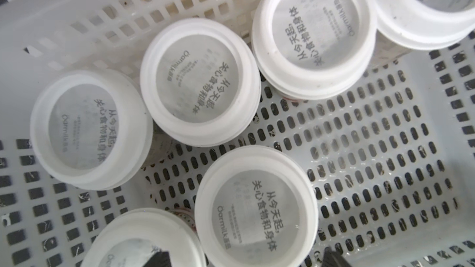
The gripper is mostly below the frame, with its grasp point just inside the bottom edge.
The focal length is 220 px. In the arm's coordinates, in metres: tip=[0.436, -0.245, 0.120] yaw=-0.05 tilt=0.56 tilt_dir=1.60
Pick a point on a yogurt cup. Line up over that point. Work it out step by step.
Yogurt cup: at (255, 203)
Going straight down, the gripper lands at: (250, 241)
Error right in the image ~ 0.003 m
Error up in the image ~ 0.020 m
Image right, in the arm's axes = (cos(yaw), sin(yaw)) = (cos(-0.05), sin(-0.05)) = (0.999, -0.050)
Image up, in the arm's axes = (-sin(yaw), cos(yaw)) = (0.050, 0.999)
Move = error right * image right + error up * image up = 0.003 * (0.999, -0.050) + 0.020 * (0.050, 0.999) = (0.004, 0.020) m
Target = tip + move = (0.436, -0.245) + (0.004, 0.020) = (0.440, -0.225) m
Distance to move = sqrt(0.004**2 + 0.020**2) = 0.02040 m
Lined up before moving (within 0.02 m)? 0.02040 >= 0.02, so no
